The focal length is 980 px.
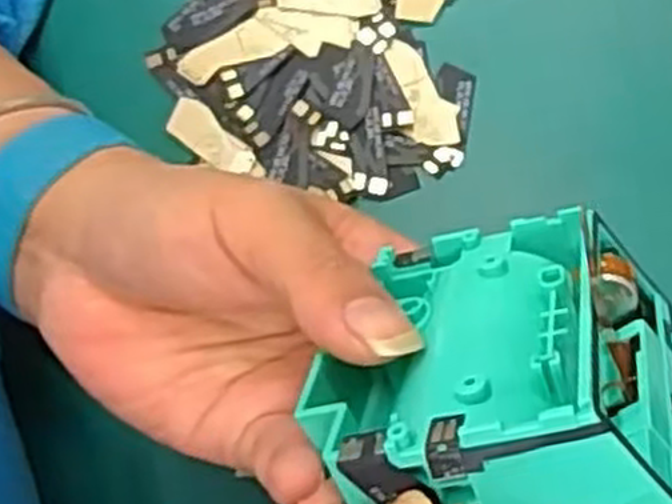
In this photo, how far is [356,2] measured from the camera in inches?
13.79

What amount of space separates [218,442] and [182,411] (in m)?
0.014

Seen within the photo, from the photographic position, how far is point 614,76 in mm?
322

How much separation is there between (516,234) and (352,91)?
0.122 m

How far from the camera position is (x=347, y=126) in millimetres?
339

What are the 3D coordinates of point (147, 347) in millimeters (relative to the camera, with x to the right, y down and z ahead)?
(-44, 23, 265)

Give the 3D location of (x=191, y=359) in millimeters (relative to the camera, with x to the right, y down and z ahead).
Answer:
(-33, 26, 264)

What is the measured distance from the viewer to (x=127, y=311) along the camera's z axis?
26.8cm

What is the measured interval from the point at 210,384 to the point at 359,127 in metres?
0.114

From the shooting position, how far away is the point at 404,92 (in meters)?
0.338

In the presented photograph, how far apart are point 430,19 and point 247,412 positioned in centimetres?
16.0

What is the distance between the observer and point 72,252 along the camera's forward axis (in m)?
0.274

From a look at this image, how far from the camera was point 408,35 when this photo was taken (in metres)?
0.344

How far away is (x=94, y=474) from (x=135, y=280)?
107 mm

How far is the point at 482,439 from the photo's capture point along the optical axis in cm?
18.0

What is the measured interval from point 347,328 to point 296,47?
0.165 meters

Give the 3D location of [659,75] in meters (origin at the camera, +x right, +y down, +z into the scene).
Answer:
(0.109, -0.060, 0.318)

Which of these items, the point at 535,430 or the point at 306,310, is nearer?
the point at 535,430

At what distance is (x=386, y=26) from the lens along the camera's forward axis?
0.346 meters
